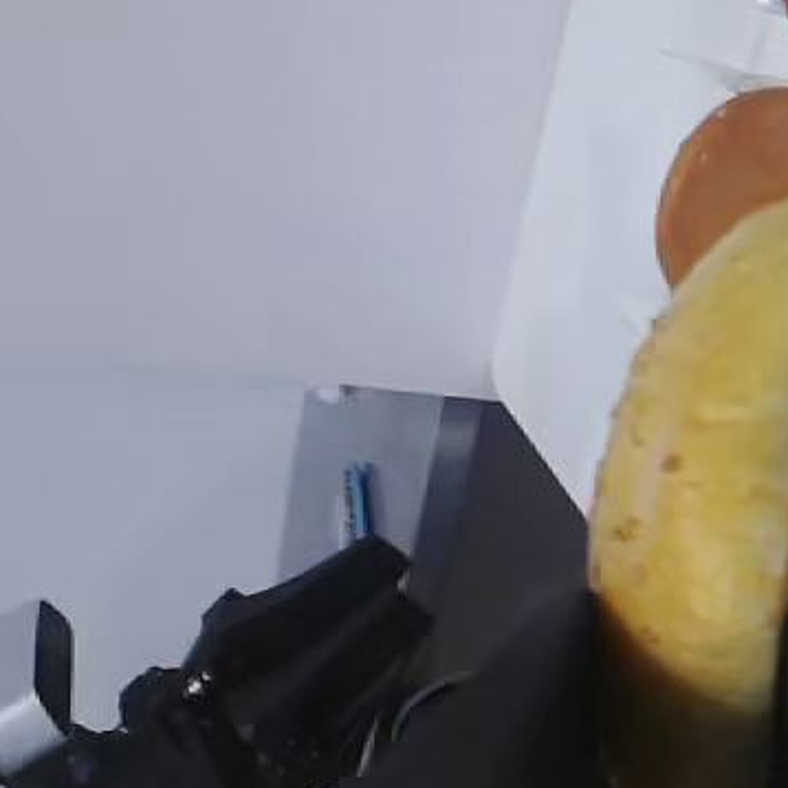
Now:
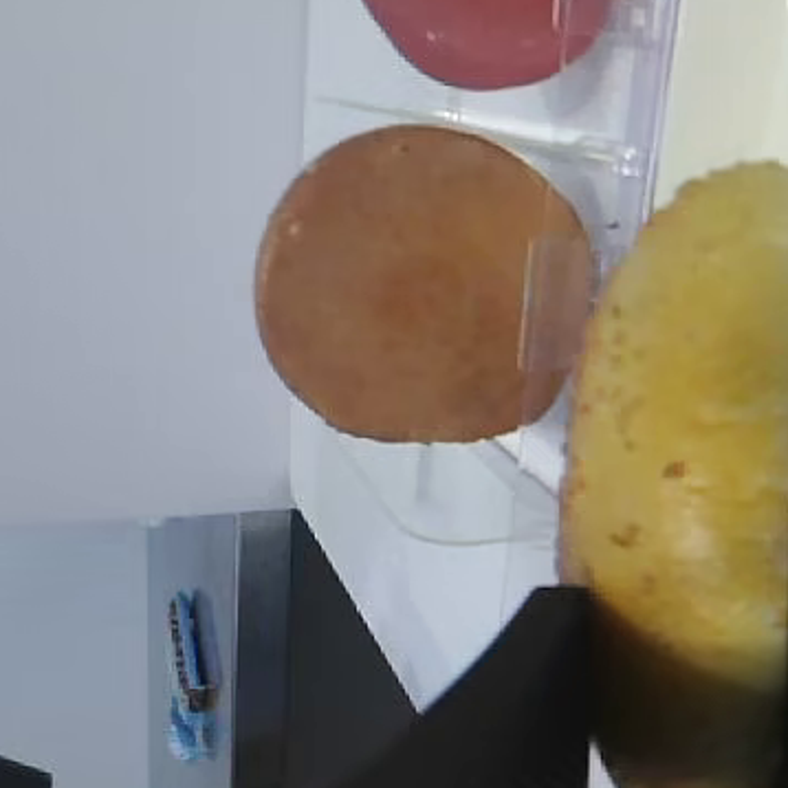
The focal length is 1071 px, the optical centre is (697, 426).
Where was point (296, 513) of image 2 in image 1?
[494, 406]
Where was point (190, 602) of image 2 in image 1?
[362, 474]
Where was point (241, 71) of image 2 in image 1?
[515, 9]
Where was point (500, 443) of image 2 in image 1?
hidden
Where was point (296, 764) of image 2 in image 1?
[452, 626]
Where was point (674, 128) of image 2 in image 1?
out of view
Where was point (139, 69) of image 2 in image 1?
out of view
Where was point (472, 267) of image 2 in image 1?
out of view
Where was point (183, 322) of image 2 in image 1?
[430, 223]
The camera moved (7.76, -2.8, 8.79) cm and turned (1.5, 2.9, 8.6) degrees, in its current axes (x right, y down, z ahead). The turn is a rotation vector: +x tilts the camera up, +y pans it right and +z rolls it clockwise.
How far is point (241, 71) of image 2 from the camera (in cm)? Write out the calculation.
In image 1: (515, 9)
Lens distortion: small
With the camera's turn undone = (515, 9) rotated by (-1.5, -2.9, -8.6) degrees = (402, 72)
Parallax in x = 402 - 241 = 161 px
Pixels from centre = 402 - 697 = -295 px
Depth = (focal length * move right - pixels from centre * move ahead) / parallax = (1071 * 7.76 - (-295) * 8.79) / 161 = (8310.96 - (-2593.05)) / 161 = 10904.01 / 161 = 67.7 cm
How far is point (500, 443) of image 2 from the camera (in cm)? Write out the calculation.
In image 1: hidden, so can't triangulate
Depth by eye: about 42.0 cm
